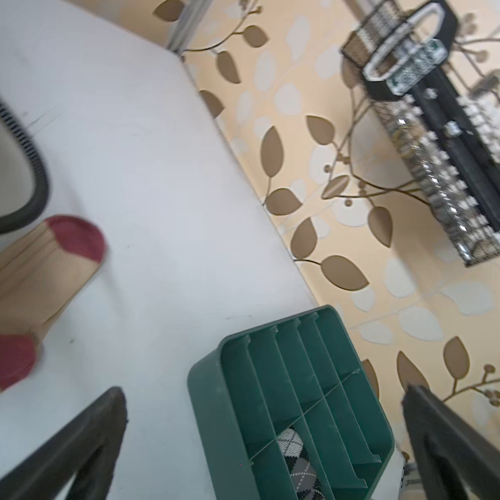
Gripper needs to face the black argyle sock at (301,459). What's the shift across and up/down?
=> Just 4.6 centimeters to the right and 28.8 centimeters down.
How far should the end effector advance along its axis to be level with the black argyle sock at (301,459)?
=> Still 13.3 centimeters.
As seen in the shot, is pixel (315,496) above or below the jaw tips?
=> In the shot, pixel (315,496) is below the jaw tips.
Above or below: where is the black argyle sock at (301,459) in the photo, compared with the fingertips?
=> In the photo, the black argyle sock at (301,459) is below the fingertips.
